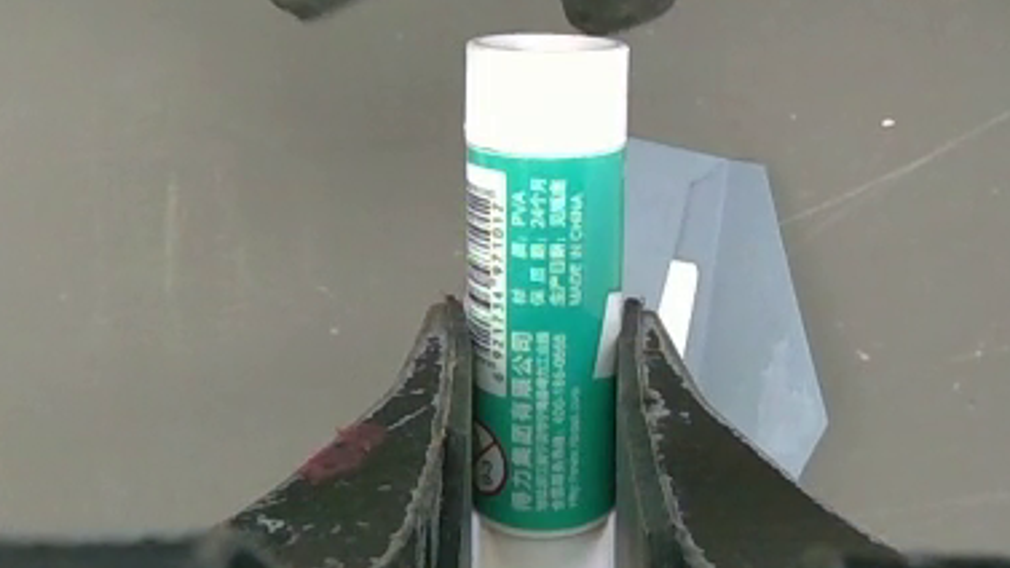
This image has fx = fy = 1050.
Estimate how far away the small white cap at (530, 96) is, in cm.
12.0
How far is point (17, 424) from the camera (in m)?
0.385
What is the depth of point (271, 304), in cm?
41.6
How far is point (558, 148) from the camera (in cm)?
11.8
